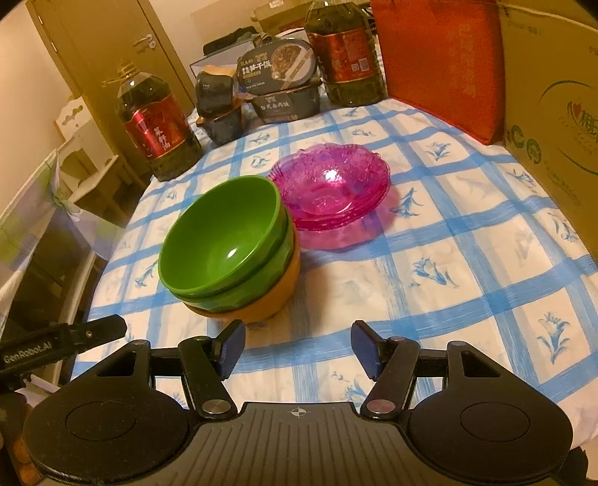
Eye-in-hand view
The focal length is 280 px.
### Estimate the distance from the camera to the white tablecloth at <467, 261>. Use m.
~0.284 meters.

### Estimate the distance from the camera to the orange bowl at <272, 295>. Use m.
~0.262 meters.

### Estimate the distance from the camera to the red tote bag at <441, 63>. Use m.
~0.394 meters.

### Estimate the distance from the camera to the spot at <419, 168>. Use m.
~0.410 meters.

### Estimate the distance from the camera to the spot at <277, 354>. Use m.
~0.286 meters.

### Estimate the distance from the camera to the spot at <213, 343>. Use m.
~0.096 meters.

